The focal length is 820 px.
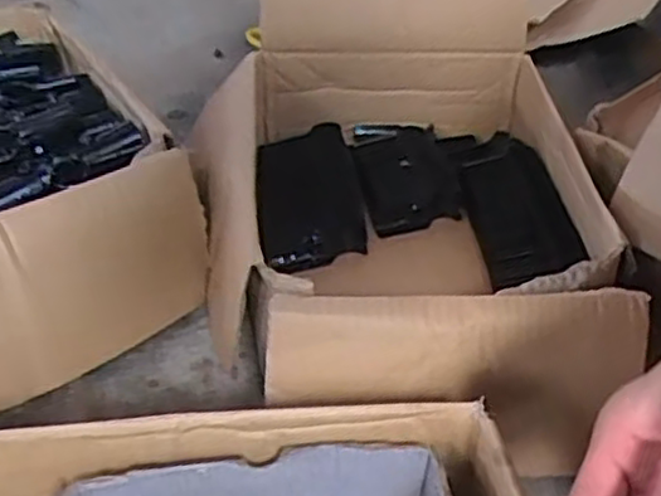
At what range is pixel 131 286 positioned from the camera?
68.1cm

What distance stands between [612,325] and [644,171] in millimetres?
153

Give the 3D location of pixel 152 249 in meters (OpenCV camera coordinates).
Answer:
(-0.139, 0.002, 0.684)

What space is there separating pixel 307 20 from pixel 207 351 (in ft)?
1.057

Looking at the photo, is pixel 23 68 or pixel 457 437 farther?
pixel 23 68

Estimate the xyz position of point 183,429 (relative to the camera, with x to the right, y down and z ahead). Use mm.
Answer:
(-79, 101, 463)

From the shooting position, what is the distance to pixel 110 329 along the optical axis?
674 mm

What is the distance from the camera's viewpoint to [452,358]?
0.536m

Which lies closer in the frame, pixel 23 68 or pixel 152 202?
pixel 152 202

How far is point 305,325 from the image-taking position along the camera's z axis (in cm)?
52.7

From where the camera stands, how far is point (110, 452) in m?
0.466

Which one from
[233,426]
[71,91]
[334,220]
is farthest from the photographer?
[71,91]

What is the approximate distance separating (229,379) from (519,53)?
43.9cm

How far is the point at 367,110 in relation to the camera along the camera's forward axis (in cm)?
85.3

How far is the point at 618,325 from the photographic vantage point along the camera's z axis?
0.546 metres

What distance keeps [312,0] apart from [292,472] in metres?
0.463

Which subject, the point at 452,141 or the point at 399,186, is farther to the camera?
the point at 452,141

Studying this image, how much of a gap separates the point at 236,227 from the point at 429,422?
10.24 inches

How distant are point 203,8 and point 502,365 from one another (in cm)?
88.8

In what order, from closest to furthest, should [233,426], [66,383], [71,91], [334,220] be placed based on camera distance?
[233,426] < [66,383] < [334,220] < [71,91]

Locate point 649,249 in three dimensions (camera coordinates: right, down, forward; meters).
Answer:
(0.254, 0.001, 0.626)

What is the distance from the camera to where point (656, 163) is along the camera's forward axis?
0.623m

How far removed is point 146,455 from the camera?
470 mm
